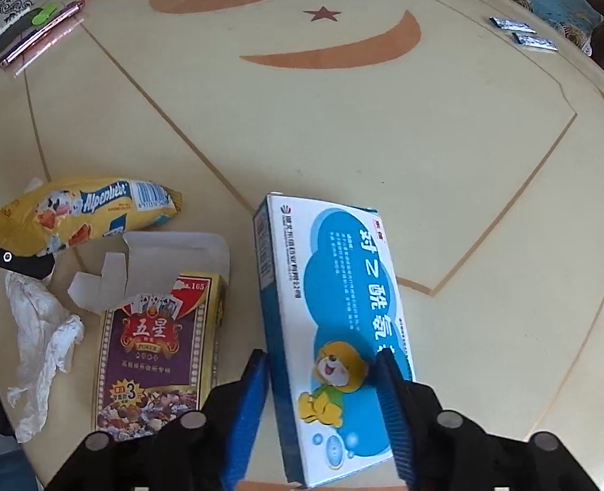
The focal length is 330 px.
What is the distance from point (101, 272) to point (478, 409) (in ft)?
0.715

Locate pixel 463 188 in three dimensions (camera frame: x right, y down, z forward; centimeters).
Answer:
(9.9, -3.7, 18.7)

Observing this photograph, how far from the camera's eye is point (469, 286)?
0.161m

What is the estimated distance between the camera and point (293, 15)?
0.883ft

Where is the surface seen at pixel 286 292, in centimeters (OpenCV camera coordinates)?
(-0.5, 1.7, 11.7)

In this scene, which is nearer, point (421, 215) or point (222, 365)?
point (222, 365)

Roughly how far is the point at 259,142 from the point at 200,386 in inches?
5.65

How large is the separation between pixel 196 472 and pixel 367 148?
188mm

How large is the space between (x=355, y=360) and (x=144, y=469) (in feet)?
0.266

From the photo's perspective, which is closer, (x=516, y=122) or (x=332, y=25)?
(x=516, y=122)

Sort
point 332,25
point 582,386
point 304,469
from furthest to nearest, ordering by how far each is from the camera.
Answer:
point 332,25 → point 582,386 → point 304,469

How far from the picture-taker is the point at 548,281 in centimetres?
16.2

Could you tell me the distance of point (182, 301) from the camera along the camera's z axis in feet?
0.450

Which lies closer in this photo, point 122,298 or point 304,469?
point 304,469

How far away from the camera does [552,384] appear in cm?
13.7

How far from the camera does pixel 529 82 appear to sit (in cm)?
24.2

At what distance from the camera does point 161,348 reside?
12.9cm

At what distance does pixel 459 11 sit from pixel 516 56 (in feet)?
0.320

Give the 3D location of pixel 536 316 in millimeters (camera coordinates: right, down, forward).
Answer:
(136, 39, 154)

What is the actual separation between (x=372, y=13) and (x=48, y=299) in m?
0.363

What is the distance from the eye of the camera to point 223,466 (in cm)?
6.2

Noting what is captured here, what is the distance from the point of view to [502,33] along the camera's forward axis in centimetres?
28.2

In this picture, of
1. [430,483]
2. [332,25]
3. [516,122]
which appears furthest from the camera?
[332,25]
